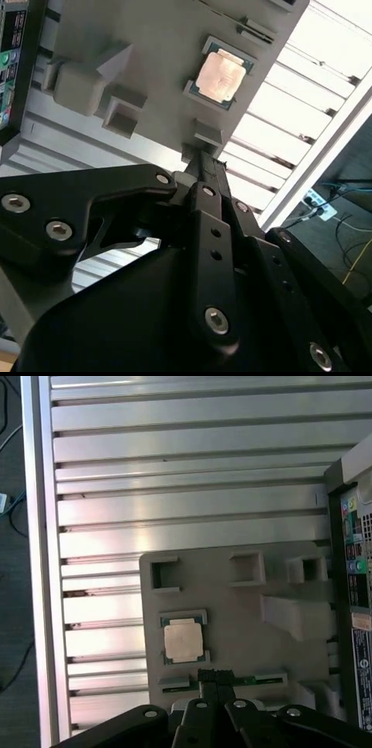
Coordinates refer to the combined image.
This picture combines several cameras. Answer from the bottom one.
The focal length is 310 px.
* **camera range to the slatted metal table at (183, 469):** 38.3 cm
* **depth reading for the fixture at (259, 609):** 36.5 cm
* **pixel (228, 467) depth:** 38.2 cm
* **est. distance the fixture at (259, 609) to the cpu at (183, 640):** 9.8 cm
